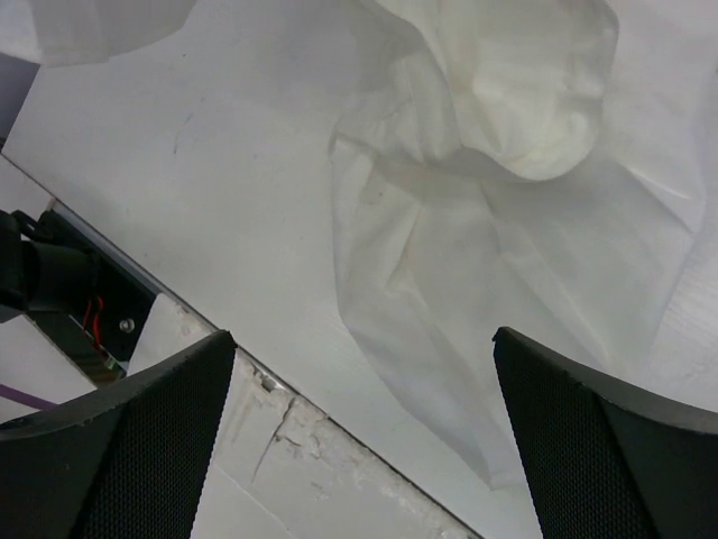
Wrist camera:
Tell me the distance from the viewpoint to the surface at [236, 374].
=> 36.3 centimetres
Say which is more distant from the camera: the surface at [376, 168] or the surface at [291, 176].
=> the surface at [291, 176]
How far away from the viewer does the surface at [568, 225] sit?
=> 28.5 centimetres
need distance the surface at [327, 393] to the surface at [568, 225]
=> 21.1 centimetres
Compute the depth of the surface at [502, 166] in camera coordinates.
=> 22.2 centimetres
